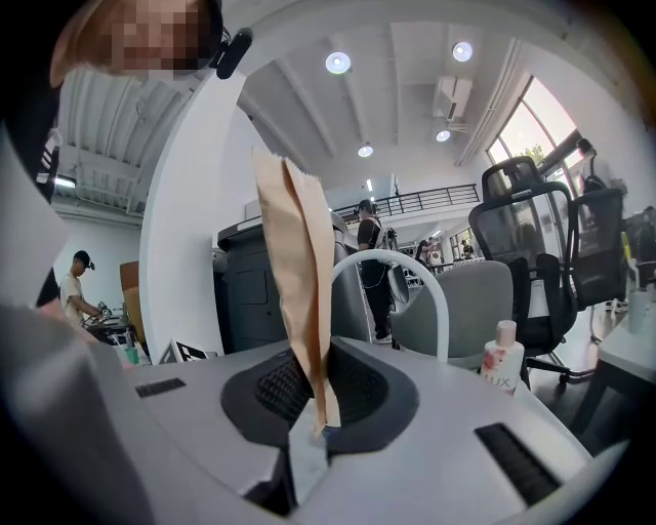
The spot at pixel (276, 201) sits 7.3 cm from the camera.
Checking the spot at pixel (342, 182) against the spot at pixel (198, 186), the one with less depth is the spot at pixel (198, 186).
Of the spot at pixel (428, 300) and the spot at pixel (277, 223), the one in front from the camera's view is the spot at pixel (277, 223).
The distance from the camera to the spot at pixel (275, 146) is 465.4 cm.
